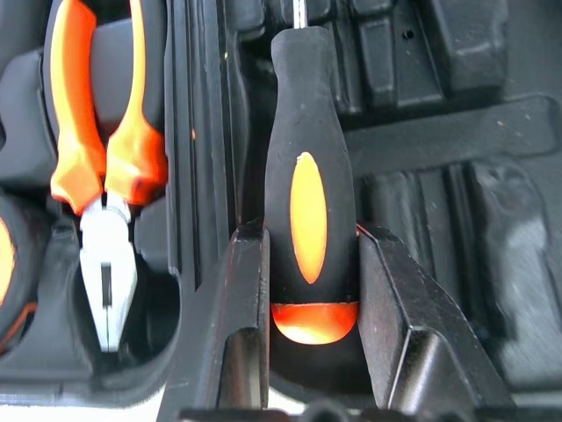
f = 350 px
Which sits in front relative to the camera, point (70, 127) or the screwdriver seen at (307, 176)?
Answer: screwdriver seen at (307, 176)
